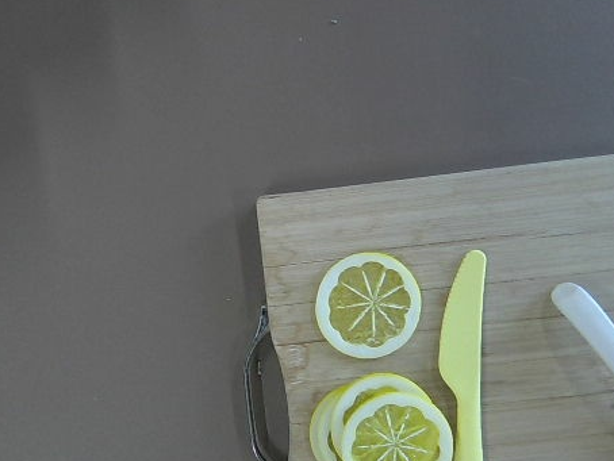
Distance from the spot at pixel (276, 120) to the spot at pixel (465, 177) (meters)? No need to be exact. 0.11 meters
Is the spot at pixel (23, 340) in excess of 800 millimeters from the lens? No
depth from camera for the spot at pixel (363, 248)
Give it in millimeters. 352 millimeters
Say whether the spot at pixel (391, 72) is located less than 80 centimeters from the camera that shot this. Yes
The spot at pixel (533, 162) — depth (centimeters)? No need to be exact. 37 centimeters
